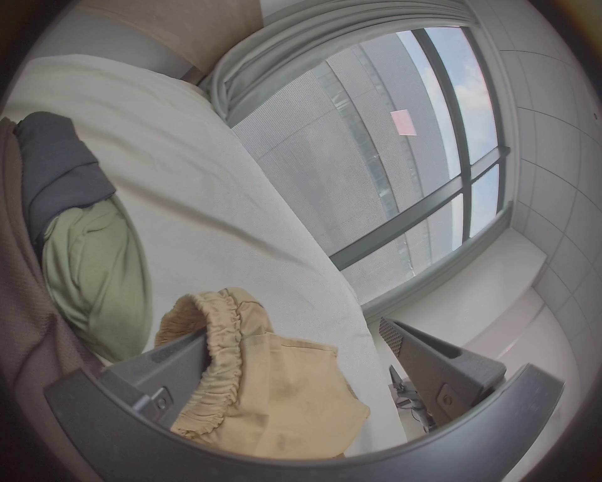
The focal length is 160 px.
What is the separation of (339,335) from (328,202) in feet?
2.957

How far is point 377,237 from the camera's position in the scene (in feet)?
4.325

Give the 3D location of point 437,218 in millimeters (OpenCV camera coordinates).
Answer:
(1282, -212, 1242)

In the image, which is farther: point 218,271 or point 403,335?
point 218,271

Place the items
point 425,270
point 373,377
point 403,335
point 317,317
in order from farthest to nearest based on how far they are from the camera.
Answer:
point 425,270
point 373,377
point 317,317
point 403,335

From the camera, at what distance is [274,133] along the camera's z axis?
857 millimetres

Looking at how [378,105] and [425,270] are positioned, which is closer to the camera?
[378,105]

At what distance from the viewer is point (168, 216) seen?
0.188 meters

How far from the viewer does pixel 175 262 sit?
17.0 centimetres

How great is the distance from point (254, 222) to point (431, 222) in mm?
1574

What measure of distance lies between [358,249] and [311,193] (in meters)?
0.635

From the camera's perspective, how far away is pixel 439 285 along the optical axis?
157.4 cm

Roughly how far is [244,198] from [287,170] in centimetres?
65.2

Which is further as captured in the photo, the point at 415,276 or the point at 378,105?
the point at 415,276

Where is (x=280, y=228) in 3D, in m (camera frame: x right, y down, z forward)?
(-0.074, -0.046, 0.594)

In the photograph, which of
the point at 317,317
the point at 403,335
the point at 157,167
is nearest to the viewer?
the point at 403,335

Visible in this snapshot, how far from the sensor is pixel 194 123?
14.77 inches

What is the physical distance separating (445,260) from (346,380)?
180.6 cm

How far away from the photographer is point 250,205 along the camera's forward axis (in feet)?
1.502

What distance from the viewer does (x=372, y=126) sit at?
0.891 meters

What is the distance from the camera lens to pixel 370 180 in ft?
3.630

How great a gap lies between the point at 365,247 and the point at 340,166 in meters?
0.691

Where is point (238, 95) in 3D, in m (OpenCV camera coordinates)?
(-0.314, -0.730, 0.614)
